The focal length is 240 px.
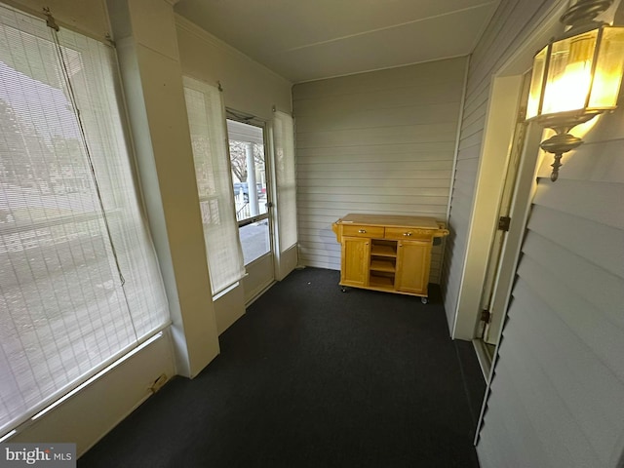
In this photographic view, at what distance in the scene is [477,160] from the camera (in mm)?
1854

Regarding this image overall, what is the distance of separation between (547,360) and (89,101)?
218 cm

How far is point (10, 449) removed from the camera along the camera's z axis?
1.04 meters

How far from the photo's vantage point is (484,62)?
6.33 feet

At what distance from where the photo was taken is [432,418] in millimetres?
1459

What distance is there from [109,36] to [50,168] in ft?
2.49

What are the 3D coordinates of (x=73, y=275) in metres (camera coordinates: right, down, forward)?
(-1.17, 0.20, 1.19)

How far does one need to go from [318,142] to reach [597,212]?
113 inches

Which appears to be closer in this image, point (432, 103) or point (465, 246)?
point (465, 246)

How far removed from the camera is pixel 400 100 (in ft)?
9.01

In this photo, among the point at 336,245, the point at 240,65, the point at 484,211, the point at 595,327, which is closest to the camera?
the point at 595,327

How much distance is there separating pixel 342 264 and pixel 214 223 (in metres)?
1.55

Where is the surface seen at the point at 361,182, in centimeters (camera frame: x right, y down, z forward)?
(64, -66, 311)

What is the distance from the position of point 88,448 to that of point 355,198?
3065mm

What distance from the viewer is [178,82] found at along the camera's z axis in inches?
58.1

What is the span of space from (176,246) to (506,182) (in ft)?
7.63

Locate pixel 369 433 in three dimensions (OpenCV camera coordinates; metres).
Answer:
(0.33, 1.15, 1.39)

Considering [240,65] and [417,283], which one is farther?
[417,283]

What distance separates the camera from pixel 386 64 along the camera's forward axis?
2613 mm

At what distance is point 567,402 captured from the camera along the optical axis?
2.21 ft

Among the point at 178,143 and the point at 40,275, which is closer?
the point at 40,275

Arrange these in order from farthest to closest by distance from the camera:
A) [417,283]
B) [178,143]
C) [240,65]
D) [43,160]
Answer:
[417,283] → [240,65] → [178,143] → [43,160]

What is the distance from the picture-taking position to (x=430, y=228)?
2463mm
